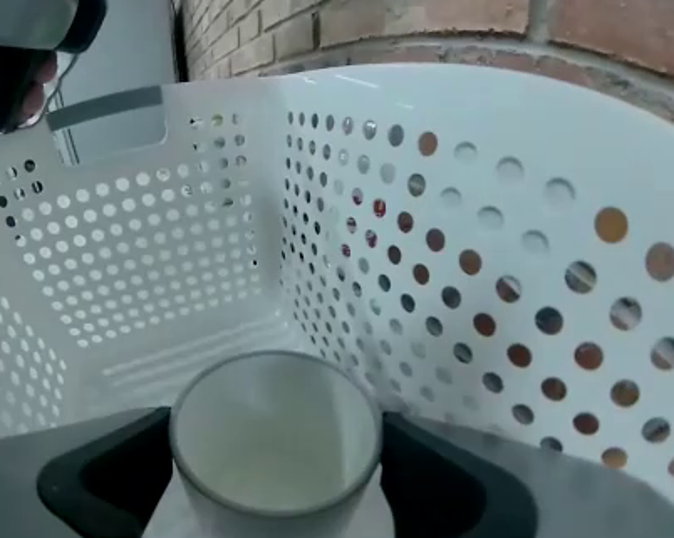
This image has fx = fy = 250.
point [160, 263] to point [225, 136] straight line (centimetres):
12
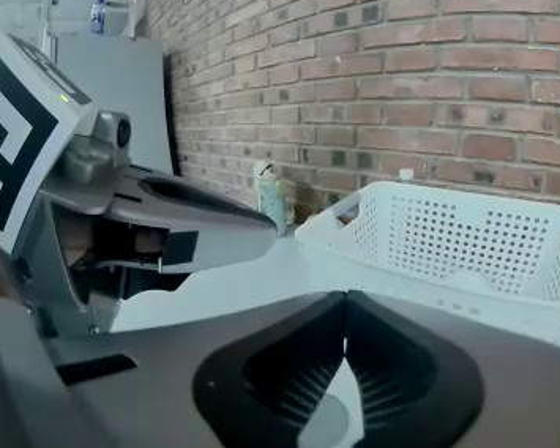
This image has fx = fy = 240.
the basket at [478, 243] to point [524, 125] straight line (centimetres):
24
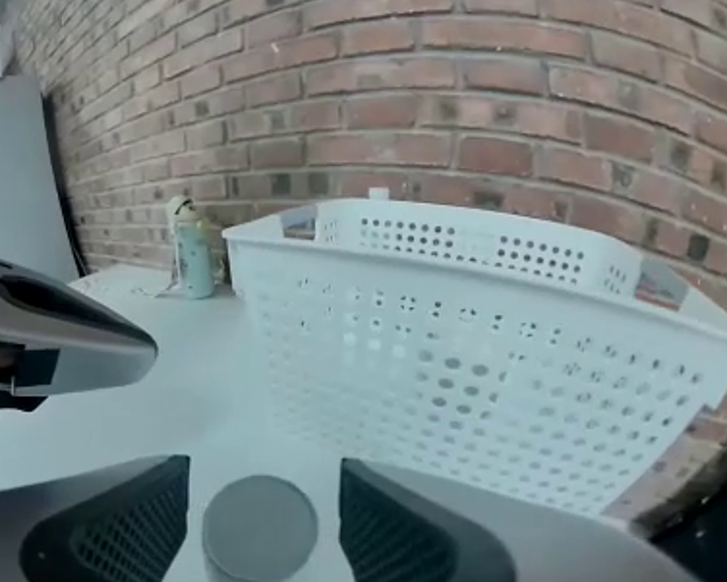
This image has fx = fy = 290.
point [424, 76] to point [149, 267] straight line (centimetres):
85
